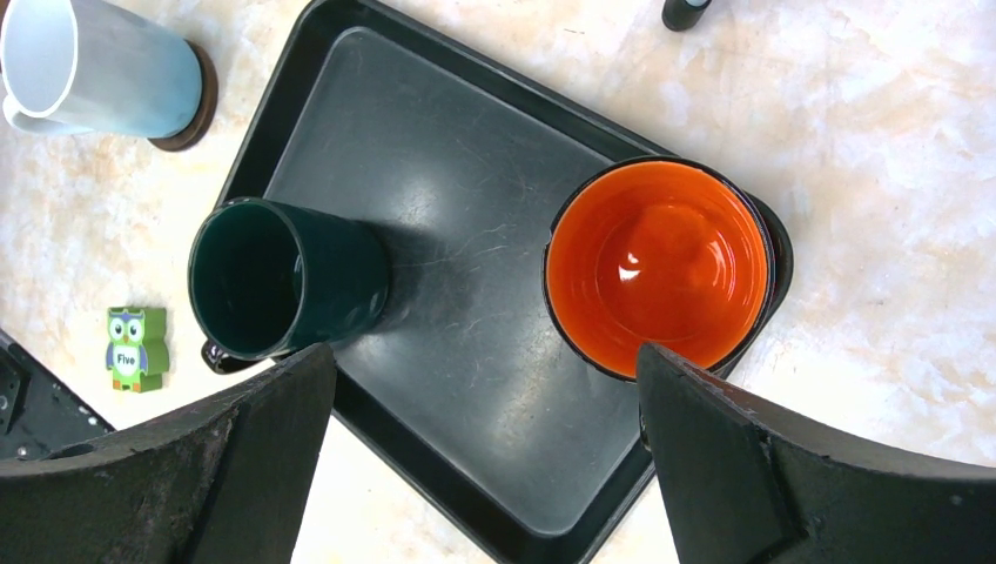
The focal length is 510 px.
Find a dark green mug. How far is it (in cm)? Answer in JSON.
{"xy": [288, 273], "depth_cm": 34.5}
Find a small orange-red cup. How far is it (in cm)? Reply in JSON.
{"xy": [658, 261], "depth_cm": 27.1}
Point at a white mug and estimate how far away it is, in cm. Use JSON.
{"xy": [101, 71], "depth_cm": 32.7}
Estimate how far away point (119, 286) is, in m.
0.45
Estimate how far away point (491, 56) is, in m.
0.31
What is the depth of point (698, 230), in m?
0.26
